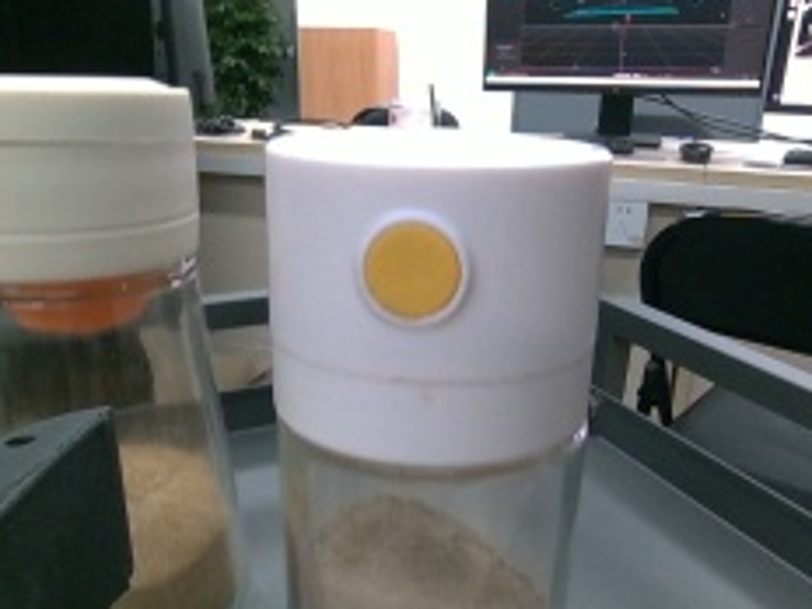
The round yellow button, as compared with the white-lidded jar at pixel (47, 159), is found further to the right in the image.
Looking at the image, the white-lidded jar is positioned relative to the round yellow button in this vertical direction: up.
